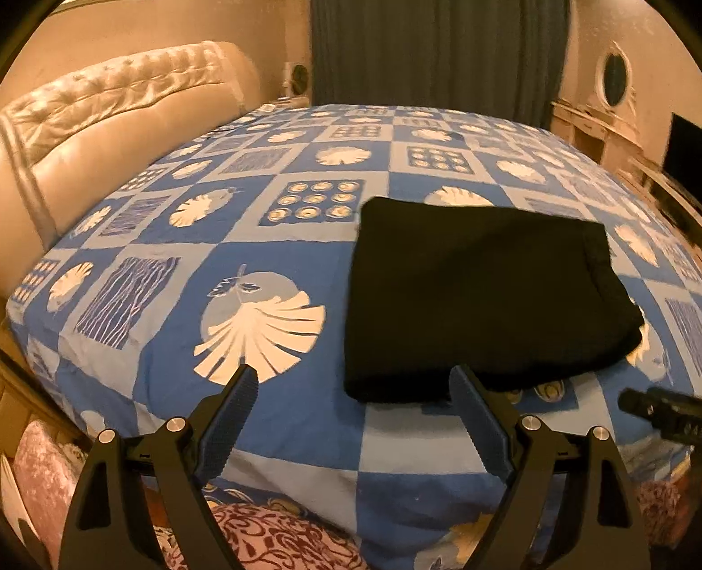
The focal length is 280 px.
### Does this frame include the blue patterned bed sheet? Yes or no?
yes

